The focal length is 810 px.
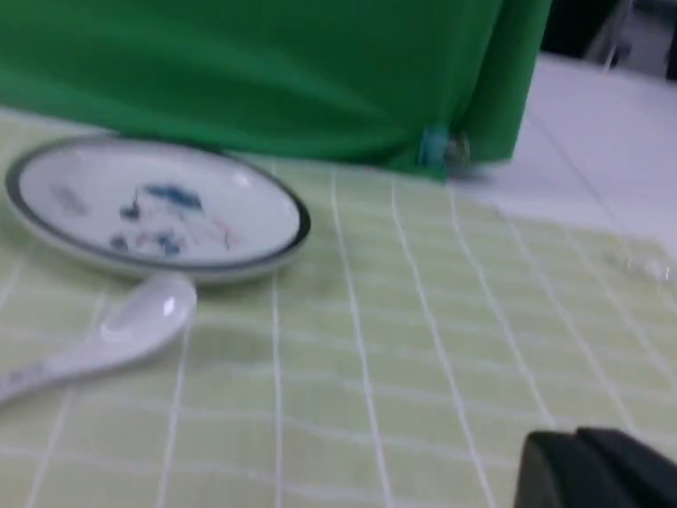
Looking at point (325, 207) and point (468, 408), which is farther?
point (325, 207)

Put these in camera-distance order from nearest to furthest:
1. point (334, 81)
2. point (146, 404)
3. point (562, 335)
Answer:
point (146, 404) → point (562, 335) → point (334, 81)

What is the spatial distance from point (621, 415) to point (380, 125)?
31.7 cm

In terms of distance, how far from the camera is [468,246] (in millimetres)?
577

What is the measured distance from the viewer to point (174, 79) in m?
0.63

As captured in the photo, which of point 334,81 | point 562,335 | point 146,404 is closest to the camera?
point 146,404

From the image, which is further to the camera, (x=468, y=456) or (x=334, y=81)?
(x=334, y=81)

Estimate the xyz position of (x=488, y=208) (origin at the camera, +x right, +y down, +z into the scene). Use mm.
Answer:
(117, -35, 650)

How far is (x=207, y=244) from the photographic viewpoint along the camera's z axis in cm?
48.6

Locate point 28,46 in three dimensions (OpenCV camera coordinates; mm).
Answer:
(-237, -160, 608)

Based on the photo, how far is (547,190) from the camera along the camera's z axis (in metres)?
0.72

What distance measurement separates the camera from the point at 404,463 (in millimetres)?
355

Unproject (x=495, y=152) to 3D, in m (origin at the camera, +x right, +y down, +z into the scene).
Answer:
(0.132, -0.086, 0.704)

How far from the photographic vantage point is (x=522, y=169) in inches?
29.65

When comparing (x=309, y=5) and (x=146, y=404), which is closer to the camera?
(x=146, y=404)

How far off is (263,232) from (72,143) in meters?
0.15

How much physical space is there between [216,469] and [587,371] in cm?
23.3

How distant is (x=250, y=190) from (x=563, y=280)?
8.63 inches

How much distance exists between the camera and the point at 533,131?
0.86 meters

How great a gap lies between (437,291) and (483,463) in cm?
15.6

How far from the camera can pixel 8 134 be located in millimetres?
570

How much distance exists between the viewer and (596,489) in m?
0.10

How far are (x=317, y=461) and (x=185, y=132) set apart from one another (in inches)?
14.47
